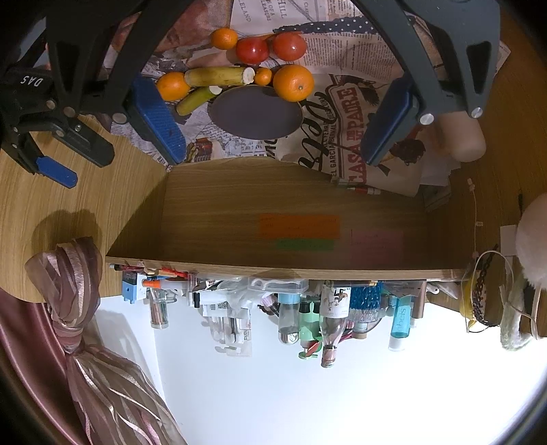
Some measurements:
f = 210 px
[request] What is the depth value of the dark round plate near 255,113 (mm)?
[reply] About 414 millimeters from the camera.
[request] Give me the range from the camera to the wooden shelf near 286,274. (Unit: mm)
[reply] Estimated at 298 millimeters.
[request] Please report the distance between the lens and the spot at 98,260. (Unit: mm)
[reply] 279 millimeters.
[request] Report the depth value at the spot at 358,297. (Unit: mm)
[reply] 316 millimeters, roughly.
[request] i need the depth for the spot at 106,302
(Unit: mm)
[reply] Roughly 390 millimeters from the viewpoint.
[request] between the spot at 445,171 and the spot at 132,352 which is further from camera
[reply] The spot at 132,352.
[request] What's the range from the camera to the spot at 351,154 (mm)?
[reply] Roughly 404 millimeters from the viewpoint.
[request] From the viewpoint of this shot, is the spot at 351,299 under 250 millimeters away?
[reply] Nope.
